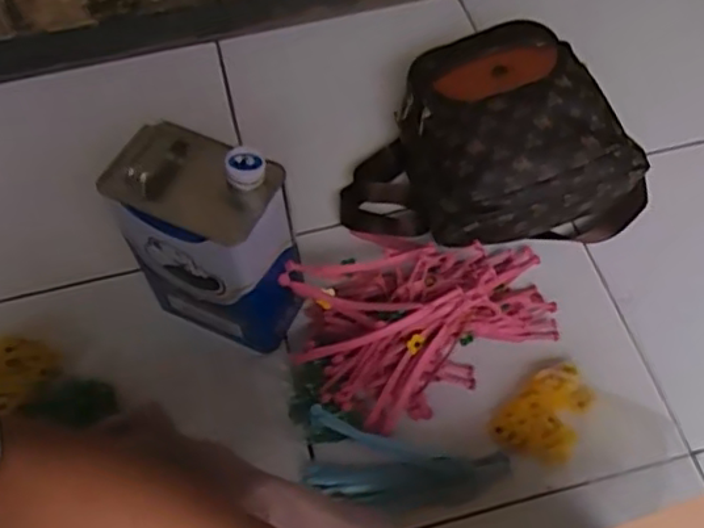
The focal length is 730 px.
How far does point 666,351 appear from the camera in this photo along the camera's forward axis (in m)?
0.86

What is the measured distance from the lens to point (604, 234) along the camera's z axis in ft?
2.99

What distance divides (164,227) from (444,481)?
38.8cm

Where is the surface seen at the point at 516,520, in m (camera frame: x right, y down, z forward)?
(0.170, 0.264, 0.754)

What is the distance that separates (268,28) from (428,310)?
0.57m

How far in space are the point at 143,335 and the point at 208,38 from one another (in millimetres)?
461

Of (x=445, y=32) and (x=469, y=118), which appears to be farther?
(x=445, y=32)

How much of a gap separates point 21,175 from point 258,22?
454 mm

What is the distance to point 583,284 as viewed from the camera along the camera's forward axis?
2.951 ft

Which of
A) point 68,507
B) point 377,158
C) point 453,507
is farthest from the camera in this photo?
point 377,158

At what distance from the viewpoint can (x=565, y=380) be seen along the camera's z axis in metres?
0.81

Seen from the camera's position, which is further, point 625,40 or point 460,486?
point 625,40

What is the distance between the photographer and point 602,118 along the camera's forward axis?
2.728 ft

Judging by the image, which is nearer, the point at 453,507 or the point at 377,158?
the point at 453,507

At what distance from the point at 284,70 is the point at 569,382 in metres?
0.66

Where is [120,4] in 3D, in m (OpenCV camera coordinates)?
(-0.328, -0.367, 1.038)

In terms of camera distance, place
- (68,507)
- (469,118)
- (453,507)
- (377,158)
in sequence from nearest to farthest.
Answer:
(68,507) < (453,507) < (469,118) < (377,158)

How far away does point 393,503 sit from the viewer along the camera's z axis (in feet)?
2.52

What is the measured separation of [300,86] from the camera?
1172 millimetres

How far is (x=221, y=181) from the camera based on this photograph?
726 millimetres

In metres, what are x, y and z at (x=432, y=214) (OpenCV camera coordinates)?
(0.098, -0.060, 0.889)

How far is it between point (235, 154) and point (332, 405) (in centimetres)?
28.6

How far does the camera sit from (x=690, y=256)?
2.946 feet
